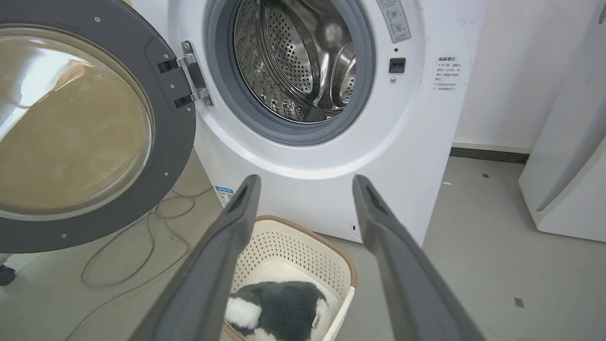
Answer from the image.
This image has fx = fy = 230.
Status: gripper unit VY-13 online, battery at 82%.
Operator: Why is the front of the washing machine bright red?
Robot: It isn't red; the front of the washing machine is white.
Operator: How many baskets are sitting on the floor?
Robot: There is one basket on the floor.
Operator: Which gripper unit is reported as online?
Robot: The gripper unit reported online is VY-13.
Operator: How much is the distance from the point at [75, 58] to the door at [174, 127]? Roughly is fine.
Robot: ~19 cm
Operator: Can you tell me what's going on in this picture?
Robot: A white front-loading washing machine stands with its round door open, and a cream basket holding something dark and fluffy with white parts sits on the grey floor in front of it, between two gripper fingers.
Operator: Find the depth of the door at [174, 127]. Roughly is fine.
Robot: ~49 cm
